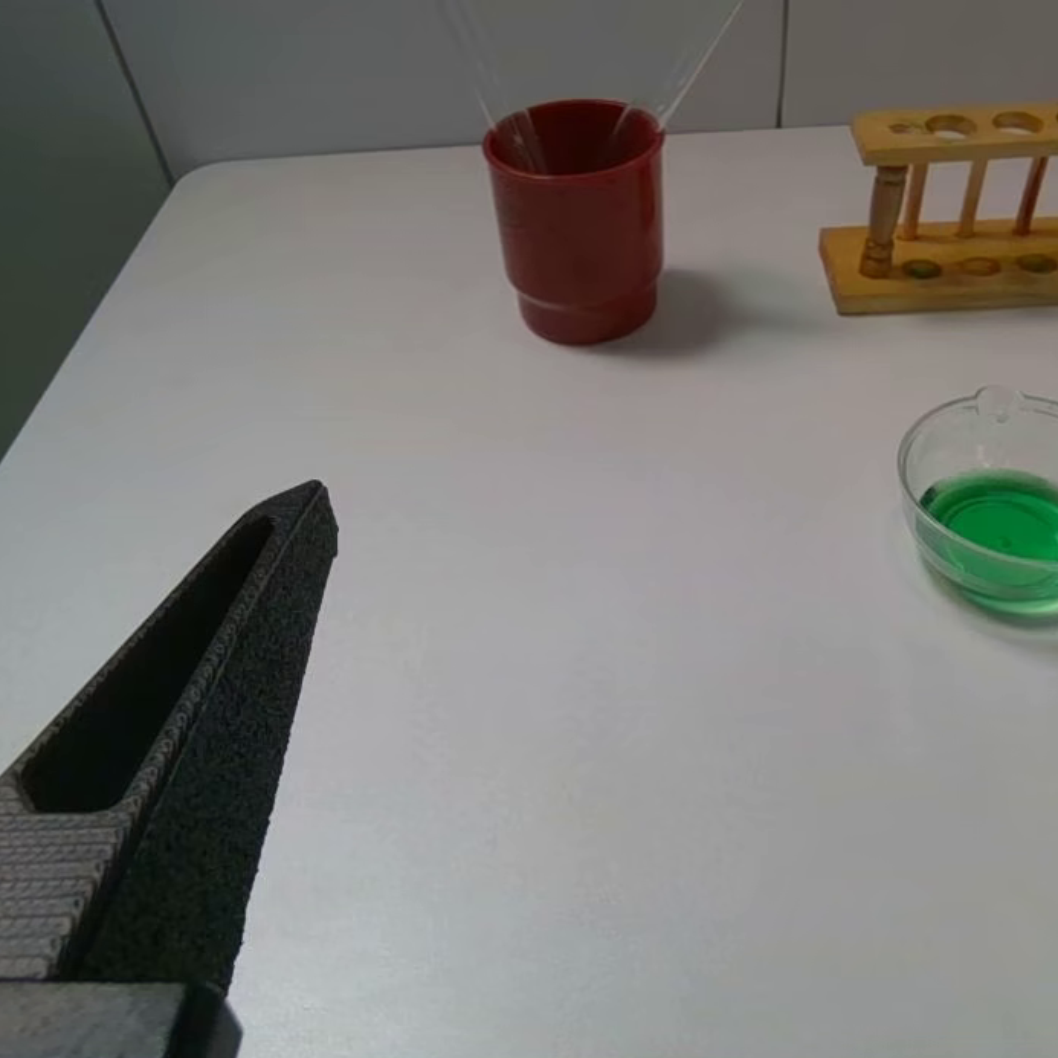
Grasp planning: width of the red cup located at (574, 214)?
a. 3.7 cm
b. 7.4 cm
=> b
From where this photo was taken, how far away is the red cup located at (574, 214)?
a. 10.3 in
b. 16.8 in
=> b
